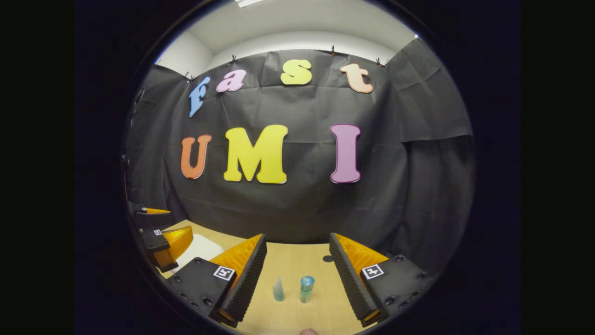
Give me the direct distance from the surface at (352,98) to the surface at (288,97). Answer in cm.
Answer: 35.2 cm.
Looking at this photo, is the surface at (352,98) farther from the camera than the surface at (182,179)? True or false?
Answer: False.
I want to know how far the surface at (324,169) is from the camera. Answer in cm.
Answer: 71.9 cm.
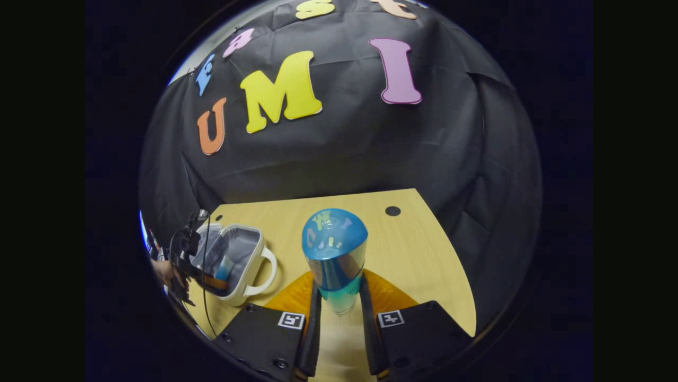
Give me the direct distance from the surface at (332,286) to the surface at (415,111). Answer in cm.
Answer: 70.1 cm.
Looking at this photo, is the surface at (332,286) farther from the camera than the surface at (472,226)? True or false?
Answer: False.
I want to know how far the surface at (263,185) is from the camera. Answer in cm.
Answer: 78.7 cm.
